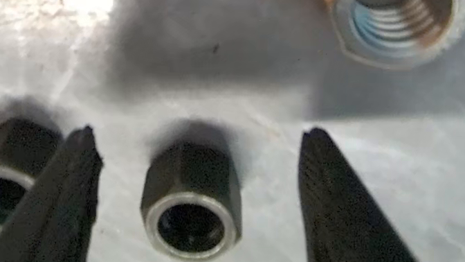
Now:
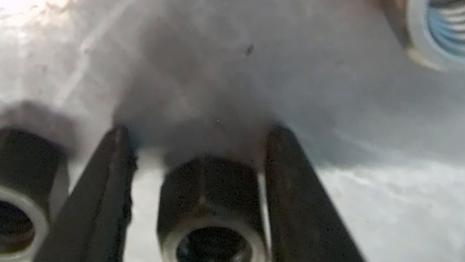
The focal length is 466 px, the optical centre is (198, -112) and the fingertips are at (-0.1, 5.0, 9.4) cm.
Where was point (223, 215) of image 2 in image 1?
[198, 195]
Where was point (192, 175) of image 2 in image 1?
[171, 160]
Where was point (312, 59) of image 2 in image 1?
[271, 56]
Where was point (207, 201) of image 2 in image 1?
[183, 183]
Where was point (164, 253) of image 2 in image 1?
[147, 228]
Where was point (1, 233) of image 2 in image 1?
[9, 208]
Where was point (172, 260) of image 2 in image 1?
[155, 234]
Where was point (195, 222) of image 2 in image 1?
[173, 201]
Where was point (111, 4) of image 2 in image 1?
[93, 11]
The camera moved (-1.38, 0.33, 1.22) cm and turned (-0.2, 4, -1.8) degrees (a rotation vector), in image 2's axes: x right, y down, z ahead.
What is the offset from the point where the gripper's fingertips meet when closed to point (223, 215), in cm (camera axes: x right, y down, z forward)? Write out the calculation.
In image 1: (198, 195)
Lens distortion: small
Without the rotation = (198, 195) rotated by (0.2, -4, 1.8) degrees = (156, 193)
Parallax in x = 156 − 223 = -67 px
Pixels from centre = 156 − 198 = -42 px
Depth = (focal length × move right − pixels from centre × move ahead) / parallax = (466 × (-1.38) − (-42) × 1.22) / (-67) = (-643.08 − (-51.24)) / (-67) = -591.84 / (-67) = 8.8 cm
Right of the camera ≈ 0.5 cm
Down from the camera ≈ 5.8 cm
From the fingertips = (right, down, depth) − fingertips = (0.5, 5.8, 8.8) − (-0.1, 5.0, 9.4) = (0.6, 0.8, -0.6) cm
Would the fingertips close on that exact spot? yes
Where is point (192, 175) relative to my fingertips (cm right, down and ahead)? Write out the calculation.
In image 1: (171, 160)
Lens distortion: small
Without the rotation = (171, 160) rotated by (0.2, -4, 1.8) degrees = (130, 158)
Parallax in x = 130 − 192 = -62 px
Pixels from centre = 130 − 198 = -68 px
Depth = (focal length × move right − pixels from centre × move ahead) / parallax = (466 × (-1.38) − (-68) × 1.22) / (-62) = (-643.08 − (-82.96)) / (-62) = -560.12 / (-62) = 9.0 cm
Right of the camera ≈ -0.1 cm
Down from the camera ≈ 5.2 cm
From the fingertips = (right, down, depth) − fingertips = (-0.1, 5.2, 9.0) − (-0.1, 5.0, 9.4) = (0.0, 0.2, -0.4) cm
Would the fingertips close on that exact spot? yes
